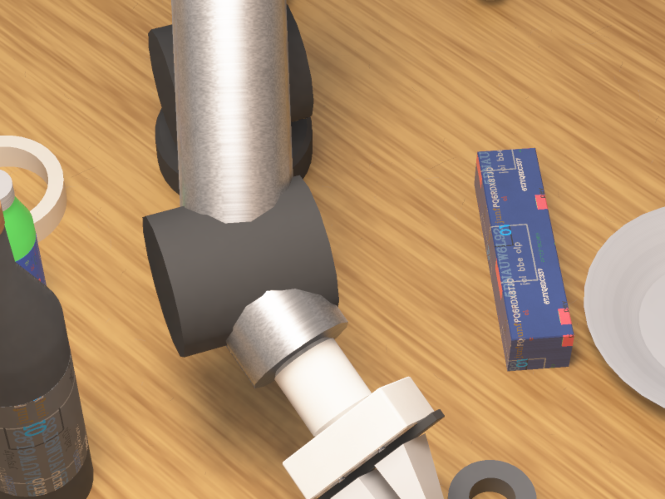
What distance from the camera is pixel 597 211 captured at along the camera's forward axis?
1.451 metres

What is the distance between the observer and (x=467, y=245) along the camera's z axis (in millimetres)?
1431

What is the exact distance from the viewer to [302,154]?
1445mm

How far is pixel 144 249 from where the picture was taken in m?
1.428

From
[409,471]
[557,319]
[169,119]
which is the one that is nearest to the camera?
[409,471]

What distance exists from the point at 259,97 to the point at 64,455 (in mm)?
275

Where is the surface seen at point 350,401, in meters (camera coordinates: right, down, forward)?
(0.011, 0.094, 1.152)

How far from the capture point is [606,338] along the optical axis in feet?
4.440

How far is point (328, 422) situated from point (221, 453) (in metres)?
0.185

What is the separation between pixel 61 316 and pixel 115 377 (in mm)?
206

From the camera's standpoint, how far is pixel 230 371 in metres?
1.359

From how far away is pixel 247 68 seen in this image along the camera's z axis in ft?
3.773

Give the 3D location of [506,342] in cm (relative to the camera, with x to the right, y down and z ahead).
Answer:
(12.6, 6.7, 135.1)

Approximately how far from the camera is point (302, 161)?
57.07 inches

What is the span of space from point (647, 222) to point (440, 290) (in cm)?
16.6

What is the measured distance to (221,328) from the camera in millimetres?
1156

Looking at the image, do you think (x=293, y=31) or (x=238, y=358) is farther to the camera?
(x=293, y=31)

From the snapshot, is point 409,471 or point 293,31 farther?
point 293,31

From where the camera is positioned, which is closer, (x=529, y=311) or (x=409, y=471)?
(x=409, y=471)

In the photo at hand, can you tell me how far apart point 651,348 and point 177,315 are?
0.396 metres

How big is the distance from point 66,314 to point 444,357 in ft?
0.926

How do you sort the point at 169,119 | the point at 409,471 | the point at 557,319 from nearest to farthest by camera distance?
the point at 409,471 < the point at 557,319 < the point at 169,119

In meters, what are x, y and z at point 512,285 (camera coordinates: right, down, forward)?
(0.131, 0.026, 1.357)
